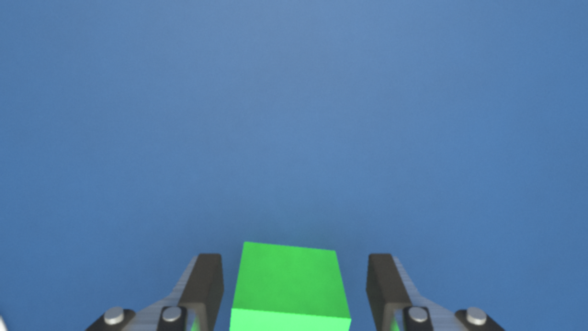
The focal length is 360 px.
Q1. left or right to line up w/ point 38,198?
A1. left

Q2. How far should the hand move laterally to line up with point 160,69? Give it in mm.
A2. 57 millimetres to the left

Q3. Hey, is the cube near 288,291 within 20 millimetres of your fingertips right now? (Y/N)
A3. N

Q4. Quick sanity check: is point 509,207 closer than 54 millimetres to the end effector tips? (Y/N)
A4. N

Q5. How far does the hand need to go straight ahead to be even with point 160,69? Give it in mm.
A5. 54 millimetres

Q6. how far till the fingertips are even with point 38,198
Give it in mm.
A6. 53 millimetres

